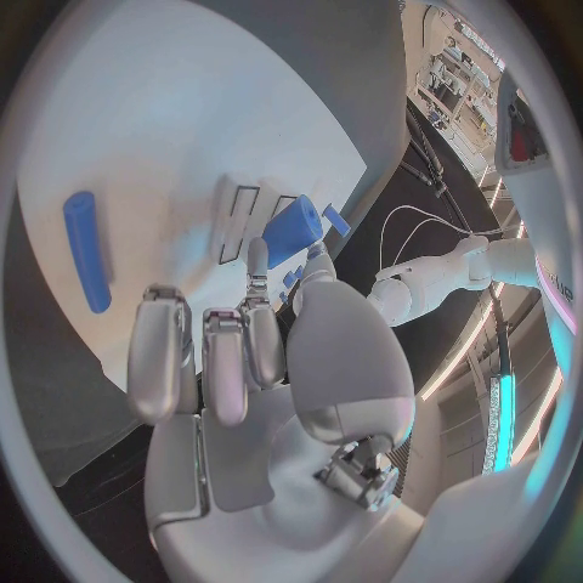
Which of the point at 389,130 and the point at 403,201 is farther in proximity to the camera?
the point at 403,201

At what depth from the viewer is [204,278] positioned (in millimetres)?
138

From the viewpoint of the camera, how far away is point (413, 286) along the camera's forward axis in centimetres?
29.2

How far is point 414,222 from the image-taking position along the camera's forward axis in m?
0.514

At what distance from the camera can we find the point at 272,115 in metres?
0.080

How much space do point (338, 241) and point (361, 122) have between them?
1.236 feet

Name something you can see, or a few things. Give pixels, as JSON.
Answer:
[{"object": "blue rod", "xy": [86, 249]}, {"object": "blue block", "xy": [292, 232]}]

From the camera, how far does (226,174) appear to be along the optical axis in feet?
0.286

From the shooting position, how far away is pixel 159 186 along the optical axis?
0.061 m

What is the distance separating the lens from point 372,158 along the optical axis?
243mm

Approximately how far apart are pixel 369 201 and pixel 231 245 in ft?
1.734

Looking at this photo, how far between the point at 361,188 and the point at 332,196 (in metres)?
0.147

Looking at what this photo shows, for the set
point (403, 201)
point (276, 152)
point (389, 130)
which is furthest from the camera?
point (403, 201)

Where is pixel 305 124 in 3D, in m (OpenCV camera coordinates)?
(0.015, -0.102, 0.101)

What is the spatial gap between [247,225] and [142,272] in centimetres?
7.8

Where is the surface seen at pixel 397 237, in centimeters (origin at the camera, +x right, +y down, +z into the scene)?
(46.0, -17.4, 56.5)

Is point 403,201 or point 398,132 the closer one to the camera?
point 398,132

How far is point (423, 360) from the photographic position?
0.778 m
